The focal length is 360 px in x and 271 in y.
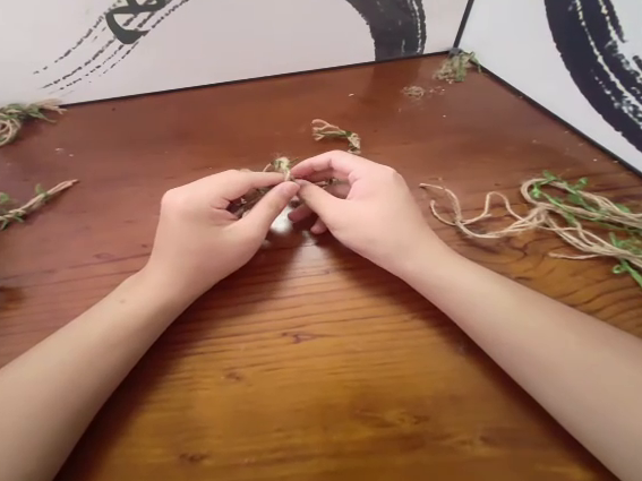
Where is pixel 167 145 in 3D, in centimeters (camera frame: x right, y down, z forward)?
(-17.9, -14.4, 38.2)

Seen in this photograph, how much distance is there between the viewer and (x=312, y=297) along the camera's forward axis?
29.0 centimetres

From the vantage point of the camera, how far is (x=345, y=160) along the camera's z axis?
0.862 ft

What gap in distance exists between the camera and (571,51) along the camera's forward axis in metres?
0.316

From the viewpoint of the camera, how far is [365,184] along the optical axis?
0.251 metres

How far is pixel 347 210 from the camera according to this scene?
0.250m

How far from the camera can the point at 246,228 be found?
0.247 meters

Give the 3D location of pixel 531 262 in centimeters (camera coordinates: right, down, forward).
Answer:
(15.8, 1.9, 29.6)

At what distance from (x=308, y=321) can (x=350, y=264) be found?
6.4cm

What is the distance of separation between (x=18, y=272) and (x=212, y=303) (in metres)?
0.185

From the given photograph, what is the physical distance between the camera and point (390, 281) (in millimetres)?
292

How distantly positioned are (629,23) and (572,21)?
0.174 ft

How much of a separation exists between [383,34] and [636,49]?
0.270m

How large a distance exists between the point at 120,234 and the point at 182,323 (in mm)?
122

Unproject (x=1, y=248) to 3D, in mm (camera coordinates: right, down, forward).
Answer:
(-301, 10, 327)

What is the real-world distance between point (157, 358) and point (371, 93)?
0.424 meters

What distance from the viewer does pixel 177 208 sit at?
22.3 centimetres

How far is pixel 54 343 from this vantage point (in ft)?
0.726
